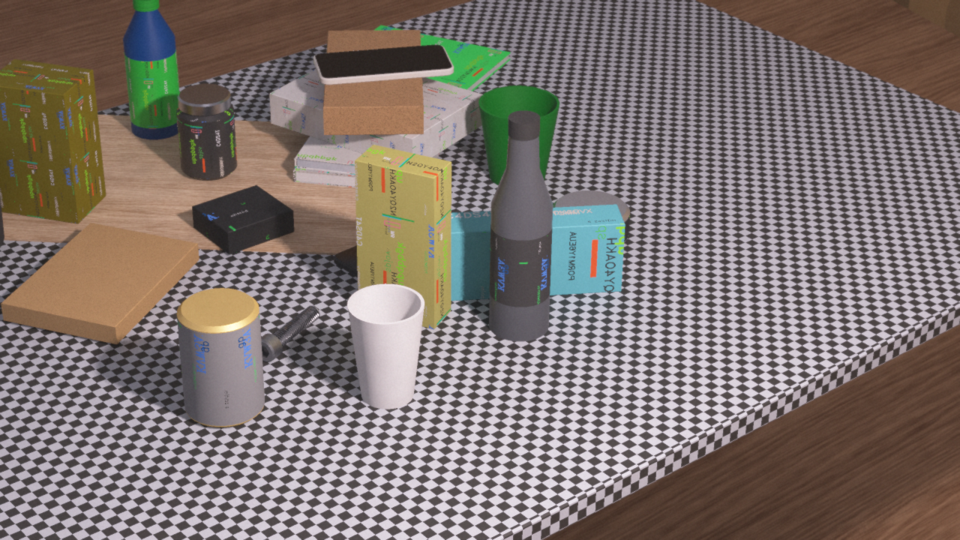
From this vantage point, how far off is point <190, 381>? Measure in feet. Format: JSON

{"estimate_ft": 5.4}

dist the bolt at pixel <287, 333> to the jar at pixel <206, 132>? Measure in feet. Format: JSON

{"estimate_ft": 1.2}

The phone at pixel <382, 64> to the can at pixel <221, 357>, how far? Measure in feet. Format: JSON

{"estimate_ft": 1.9}

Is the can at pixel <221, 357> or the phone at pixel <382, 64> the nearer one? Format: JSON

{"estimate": "can"}

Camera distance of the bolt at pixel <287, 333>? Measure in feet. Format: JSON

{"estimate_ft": 5.8}

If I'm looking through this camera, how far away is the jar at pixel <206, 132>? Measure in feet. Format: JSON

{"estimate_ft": 6.7}

